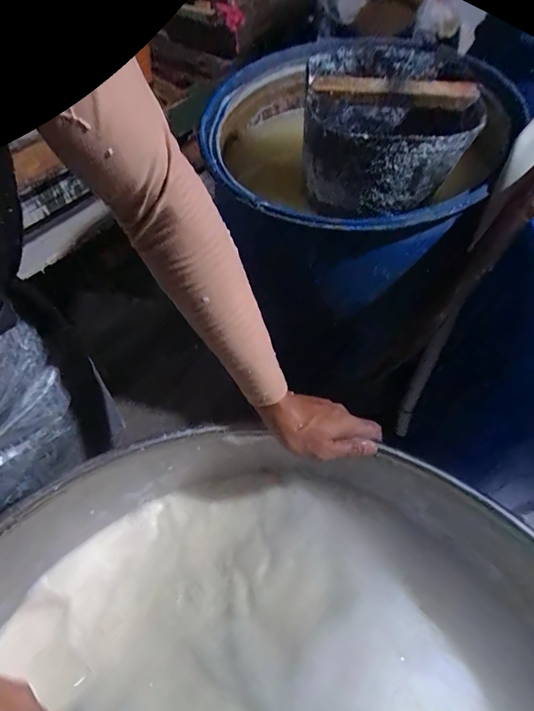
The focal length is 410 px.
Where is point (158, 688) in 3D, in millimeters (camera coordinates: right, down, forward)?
(-129, 396, 482)

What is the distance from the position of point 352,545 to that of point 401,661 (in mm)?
132

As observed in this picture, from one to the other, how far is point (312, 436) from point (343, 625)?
0.248m

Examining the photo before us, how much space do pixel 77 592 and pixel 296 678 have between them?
0.305 metres

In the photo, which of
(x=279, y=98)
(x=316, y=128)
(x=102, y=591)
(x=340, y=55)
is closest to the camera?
(x=102, y=591)

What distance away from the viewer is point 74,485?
0.477 metres

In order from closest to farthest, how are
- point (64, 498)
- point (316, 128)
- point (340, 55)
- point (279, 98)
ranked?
1. point (64, 498)
2. point (316, 128)
3. point (340, 55)
4. point (279, 98)

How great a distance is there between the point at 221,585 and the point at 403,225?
1.865 feet

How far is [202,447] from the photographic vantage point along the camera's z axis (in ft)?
1.761

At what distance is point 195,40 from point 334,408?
143.0 centimetres

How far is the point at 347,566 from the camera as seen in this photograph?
528 millimetres

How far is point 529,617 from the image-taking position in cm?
47.9

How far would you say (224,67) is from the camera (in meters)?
1.294

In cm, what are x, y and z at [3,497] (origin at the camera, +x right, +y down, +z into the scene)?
(-36.5, 19.6, 56.4)

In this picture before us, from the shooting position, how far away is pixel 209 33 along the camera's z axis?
4.403 feet

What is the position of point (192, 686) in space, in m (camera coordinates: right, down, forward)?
(-0.089, 0.394, 0.484)

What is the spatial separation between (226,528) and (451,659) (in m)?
0.315

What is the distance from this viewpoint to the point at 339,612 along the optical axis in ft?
1.658

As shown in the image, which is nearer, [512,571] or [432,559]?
[512,571]

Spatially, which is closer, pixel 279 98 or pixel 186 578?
pixel 186 578

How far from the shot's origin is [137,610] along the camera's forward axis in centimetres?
54.0

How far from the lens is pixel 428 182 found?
63.2cm

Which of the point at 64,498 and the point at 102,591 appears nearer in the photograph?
the point at 64,498
